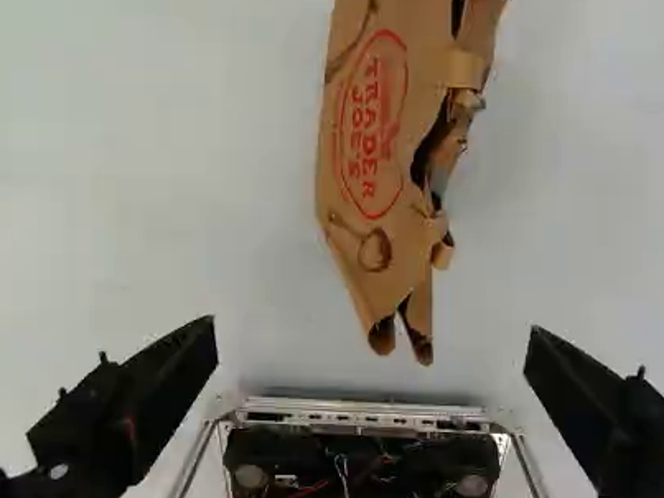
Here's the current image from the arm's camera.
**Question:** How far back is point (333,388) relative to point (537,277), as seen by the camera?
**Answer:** 0.135 m

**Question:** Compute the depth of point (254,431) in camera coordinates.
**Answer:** 0.688 m

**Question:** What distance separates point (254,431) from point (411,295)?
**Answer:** 0.507 m

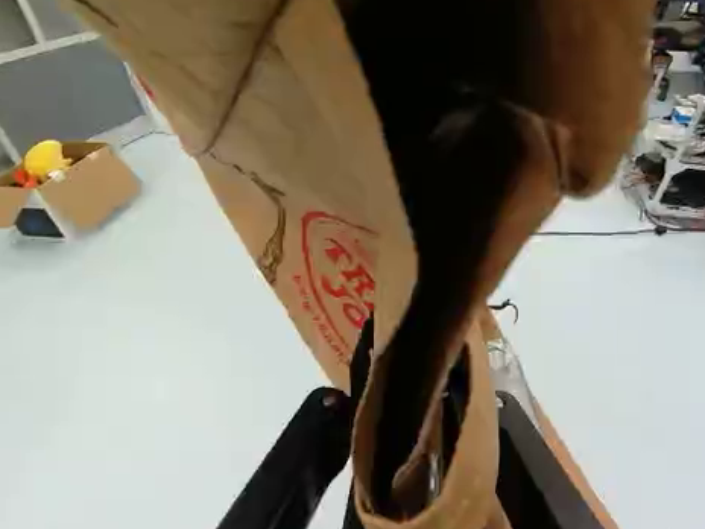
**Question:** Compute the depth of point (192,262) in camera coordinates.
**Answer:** 1.673 m

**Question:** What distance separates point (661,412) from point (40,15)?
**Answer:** 3.178 m

